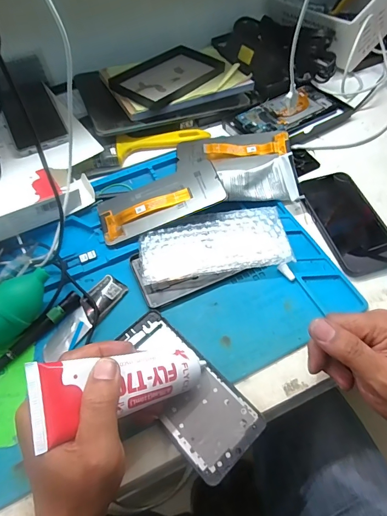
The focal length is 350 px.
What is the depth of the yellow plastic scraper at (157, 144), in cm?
53.5
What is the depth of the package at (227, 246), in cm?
41.9
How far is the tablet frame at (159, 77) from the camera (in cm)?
56.4
